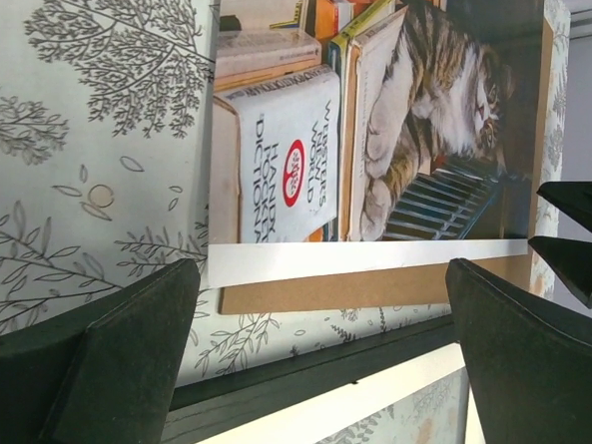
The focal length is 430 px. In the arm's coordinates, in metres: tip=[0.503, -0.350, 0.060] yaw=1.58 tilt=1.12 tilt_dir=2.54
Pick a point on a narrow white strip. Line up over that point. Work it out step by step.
Narrow white strip: pixel (320, 416)
Going straight down, the gripper lands at: (245, 251)
Error right in the picture ≈ 0.043 m
Error up in the picture ≈ -0.086 m
Picture right, in the arm's axes = (cos(yaw), sin(yaw)) = (cos(1.58), sin(1.58)) = (-0.009, 1.000)
Picture up, in the arm's axes = (-sin(yaw), cos(yaw)) = (-1.000, -0.009)
Move = error right · picture right + error up · picture up = 0.043 · (-0.009, 1.000) + (-0.086) · (-1.000, -0.009) = (0.086, 0.044) m
Goal = tip + move = (0.503, -0.350) + (0.086, 0.044) = (0.589, -0.306) m
Length of the move = √(0.086² + 0.044²) = 0.097 m
Lined up already (within 0.02 m)? 0.097 ≥ 0.02, so no
